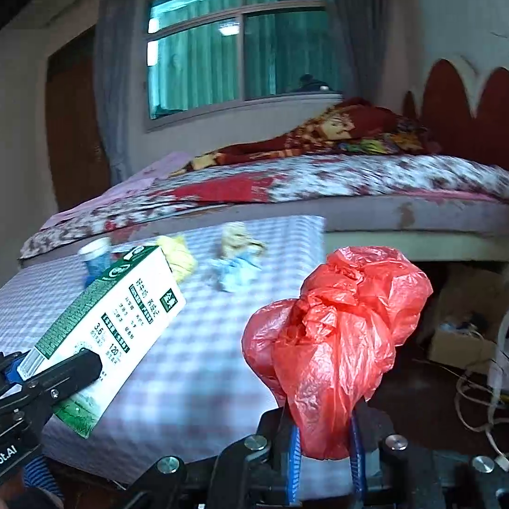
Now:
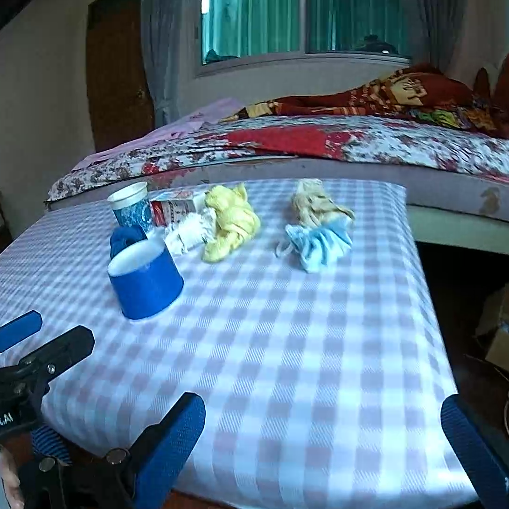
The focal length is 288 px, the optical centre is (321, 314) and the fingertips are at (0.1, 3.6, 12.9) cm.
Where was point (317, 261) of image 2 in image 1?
[233, 283]
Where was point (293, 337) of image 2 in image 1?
[210, 343]
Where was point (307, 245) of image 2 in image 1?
[223, 272]
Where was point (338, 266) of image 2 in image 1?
[251, 284]
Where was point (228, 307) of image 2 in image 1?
[168, 326]
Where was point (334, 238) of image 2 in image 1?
[245, 264]
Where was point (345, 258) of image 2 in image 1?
[256, 278]
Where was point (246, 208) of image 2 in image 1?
[185, 252]
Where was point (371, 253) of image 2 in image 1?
[278, 272]
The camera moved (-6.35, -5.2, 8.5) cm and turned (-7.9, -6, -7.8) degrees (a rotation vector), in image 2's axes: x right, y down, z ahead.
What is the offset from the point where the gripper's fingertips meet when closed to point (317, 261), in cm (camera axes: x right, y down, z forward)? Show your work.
Same point in image 1: (233, 283)
Lens distortion: too large to triangulate
Depth by eye: about 28.2 cm
Right of the camera = (x - centre x) * depth / focal length = (317 - 321) * 28.2 / 288 = -0.4 cm
Down from the camera = (y - centre y) * depth / focal length = (261 - 314) * 28.2 / 288 = -5.2 cm
From the fingertips = (right, down, depth) - fingertips = (-0.4, -5.2, 28.2) - (0.1, 3.6, 12.9) = (-0.5, -8.8, 15.3) cm
Would closing now pinch that exact spot? no
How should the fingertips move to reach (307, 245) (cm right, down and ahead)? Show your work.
Same point in image 1: (223, 272)
Lens distortion: too large to triangulate
Depth by eye: about 28.5 cm
Right of the camera = (x - centre x) * depth / focal length = (307 - 321) * 28.5 / 288 = -1.4 cm
Down from the camera = (y - centre y) * depth / focal length = (245 - 314) * 28.5 / 288 = -6.8 cm
From the fingertips = (right, down, depth) - fingertips = (-1.4, -6.8, 28.5) - (0.1, 3.6, 12.9) = (-1.5, -10.4, 15.6) cm
Would closing now pinch that exact spot? no
